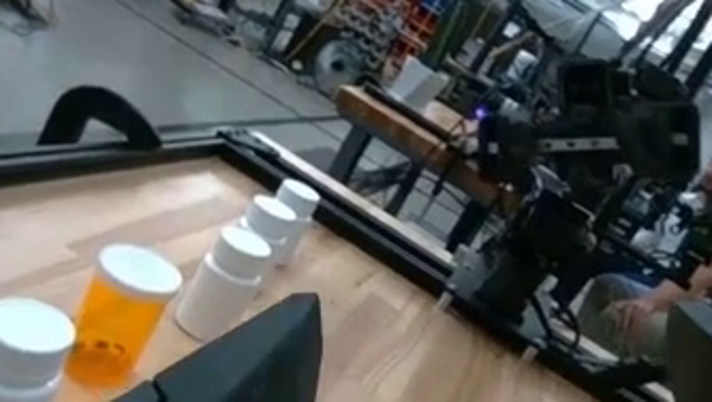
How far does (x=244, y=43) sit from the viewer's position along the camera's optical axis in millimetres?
5124

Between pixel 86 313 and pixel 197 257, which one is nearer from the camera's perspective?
pixel 86 313

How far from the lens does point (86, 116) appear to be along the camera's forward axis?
672mm

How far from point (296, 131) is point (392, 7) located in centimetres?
122.6

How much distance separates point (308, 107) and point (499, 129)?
385.2 centimetres

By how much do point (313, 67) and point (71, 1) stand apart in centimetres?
153.4

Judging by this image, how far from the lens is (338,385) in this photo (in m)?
0.504

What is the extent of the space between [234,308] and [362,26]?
14.328 feet

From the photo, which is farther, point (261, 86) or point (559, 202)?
point (261, 86)

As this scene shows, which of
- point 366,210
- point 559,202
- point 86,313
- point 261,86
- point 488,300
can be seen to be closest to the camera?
point 86,313

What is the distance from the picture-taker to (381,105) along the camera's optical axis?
192.0cm

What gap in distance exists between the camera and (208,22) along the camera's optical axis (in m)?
5.119

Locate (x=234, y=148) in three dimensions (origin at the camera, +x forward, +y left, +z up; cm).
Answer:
(82.4, 13.7, 6.0)

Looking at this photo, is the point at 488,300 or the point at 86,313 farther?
the point at 488,300

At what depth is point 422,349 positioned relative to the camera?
625 mm

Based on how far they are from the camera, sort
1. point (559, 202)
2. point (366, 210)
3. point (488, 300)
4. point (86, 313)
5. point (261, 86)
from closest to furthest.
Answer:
point (86, 313) → point (559, 202) → point (488, 300) → point (366, 210) → point (261, 86)

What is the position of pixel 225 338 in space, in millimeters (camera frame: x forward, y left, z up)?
(90, 16, -17)

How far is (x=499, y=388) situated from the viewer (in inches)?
24.91

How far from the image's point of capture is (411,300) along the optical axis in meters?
0.722

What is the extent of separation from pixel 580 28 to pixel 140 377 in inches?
183.79

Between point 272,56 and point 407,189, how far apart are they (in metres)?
3.083

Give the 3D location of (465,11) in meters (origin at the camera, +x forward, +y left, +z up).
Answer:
(4.063, -0.654, 1.117)

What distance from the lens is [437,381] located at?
0.582 meters
